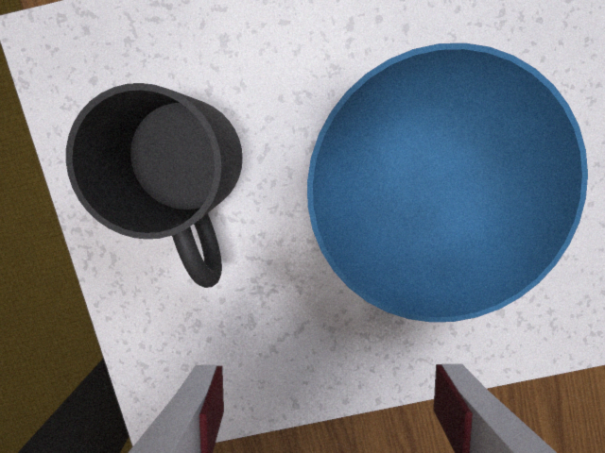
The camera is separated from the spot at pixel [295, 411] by 31.3 centimeters.
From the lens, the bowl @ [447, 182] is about 27.9 centimeters away.
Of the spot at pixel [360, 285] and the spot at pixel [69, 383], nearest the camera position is the spot at pixel [360, 285].
